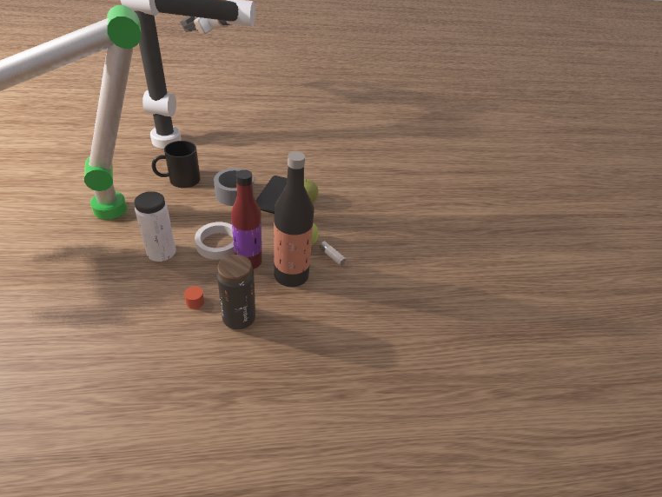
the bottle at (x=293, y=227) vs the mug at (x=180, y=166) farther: The mug.
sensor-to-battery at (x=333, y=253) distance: 103.2 centimeters.
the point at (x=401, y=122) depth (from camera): 155.1 centimeters.
